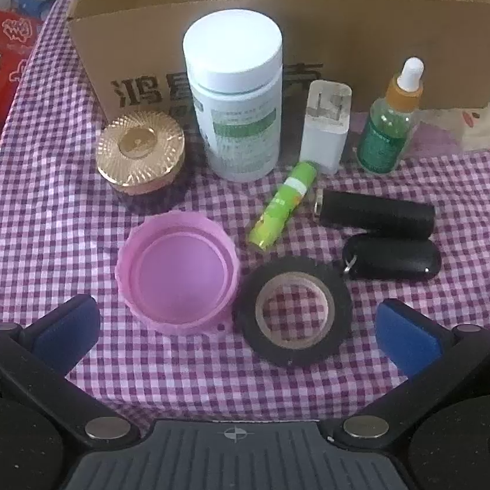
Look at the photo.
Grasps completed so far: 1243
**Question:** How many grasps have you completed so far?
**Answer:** 1243 grasps

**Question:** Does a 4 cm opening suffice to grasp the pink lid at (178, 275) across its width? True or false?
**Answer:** false

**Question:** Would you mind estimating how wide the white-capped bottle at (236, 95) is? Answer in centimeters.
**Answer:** 5.3 cm

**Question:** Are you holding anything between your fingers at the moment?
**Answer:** No, my gripper is open and holds nothing.

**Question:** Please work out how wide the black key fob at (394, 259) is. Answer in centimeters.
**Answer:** 2.7 cm

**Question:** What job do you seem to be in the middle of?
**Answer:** I seem to be getting ready to pick up one of the small items on the cloth, though which one isn't clear.

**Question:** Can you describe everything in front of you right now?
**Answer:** Several small items are spread over a purple and white checked cloth, including a white tub, a gold-lidded jar, a dropper bottle, a white charger, a green tube, two black objects, a pink round container and a roll of black tape. A cardboard box with dark printed characters stands behind them. My two gripper fingers with blue pads reach in from the bottom corners.

